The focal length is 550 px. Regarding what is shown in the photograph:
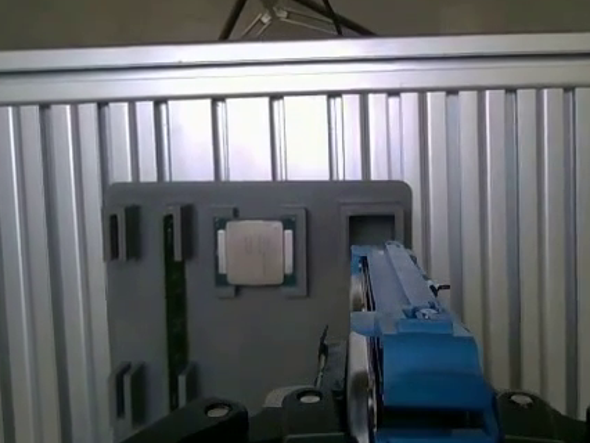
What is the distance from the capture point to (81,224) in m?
0.39

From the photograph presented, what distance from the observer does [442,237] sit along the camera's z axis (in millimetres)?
366

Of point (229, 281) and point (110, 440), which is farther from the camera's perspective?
point (110, 440)

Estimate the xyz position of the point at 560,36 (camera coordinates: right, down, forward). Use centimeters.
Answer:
(17.8, -12.4, 34.7)

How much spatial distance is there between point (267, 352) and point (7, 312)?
0.18 m

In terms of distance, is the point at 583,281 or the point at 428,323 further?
the point at 583,281

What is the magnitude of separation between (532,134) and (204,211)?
226mm

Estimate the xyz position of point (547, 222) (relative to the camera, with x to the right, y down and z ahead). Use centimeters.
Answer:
(17.2, 0.1, 35.9)

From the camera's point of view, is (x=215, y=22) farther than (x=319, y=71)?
Yes

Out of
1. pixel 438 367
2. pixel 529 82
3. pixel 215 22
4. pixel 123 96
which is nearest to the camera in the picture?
pixel 438 367

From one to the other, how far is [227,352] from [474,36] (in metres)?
0.27

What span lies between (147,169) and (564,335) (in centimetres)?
30.7

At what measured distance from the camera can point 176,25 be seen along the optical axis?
1176 millimetres

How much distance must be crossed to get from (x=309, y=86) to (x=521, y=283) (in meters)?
0.20

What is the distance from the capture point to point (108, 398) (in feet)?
1.20

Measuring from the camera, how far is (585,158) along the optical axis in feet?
1.16

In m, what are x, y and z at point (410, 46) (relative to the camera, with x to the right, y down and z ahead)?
(0.077, -0.117, 0.357)

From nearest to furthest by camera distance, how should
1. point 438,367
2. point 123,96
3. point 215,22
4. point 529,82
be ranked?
point 438,367 → point 529,82 → point 123,96 → point 215,22

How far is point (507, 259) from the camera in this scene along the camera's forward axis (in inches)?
14.32

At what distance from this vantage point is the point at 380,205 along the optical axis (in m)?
0.35

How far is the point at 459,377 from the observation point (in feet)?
0.37

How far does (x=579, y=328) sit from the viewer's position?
36.3 centimetres

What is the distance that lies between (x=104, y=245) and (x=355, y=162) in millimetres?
169
